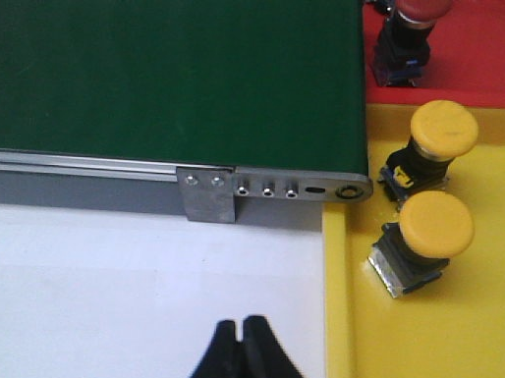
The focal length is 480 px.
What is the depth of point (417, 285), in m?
0.29
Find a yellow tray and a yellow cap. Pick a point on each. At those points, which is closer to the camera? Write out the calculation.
Yellow tray: at (442, 370), depth ≈ 29.3 cm
Yellow cap: at (435, 221), depth ≈ 25.0 cm
Comparison: 25.0 < 29.3
Closer: yellow cap
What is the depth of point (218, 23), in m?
0.32
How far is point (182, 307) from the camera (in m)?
0.31
